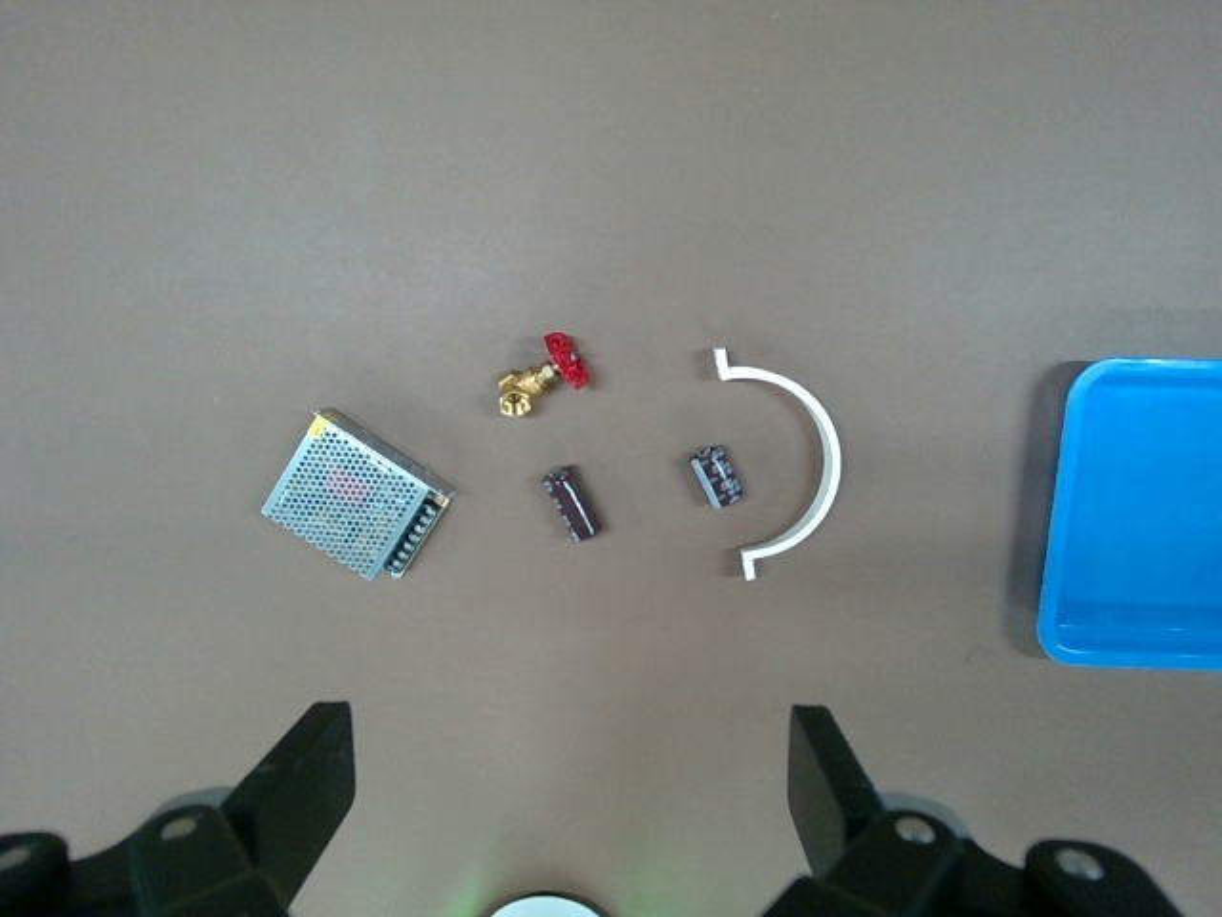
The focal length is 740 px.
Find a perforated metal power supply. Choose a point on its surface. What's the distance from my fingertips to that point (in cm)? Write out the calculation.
Where the fingertips would meet: at (570, 746), depth ≈ 16.4 cm
Perforated metal power supply: at (350, 495), depth ≈ 61.7 cm
Forward = object depth - fingertip depth = 61.7 - 16.4 = 45.3 cm
Right of the fingertips ≈ -21.2 cm
Down from the fingertips ≈ -3.8 cm
Total distance = √(forward² + right² + down²) = √(45.3² + (-21.2)² + (-3.8)²) = 50.2 cm
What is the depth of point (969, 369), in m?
0.625
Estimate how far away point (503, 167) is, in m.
0.603
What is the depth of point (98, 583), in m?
0.666
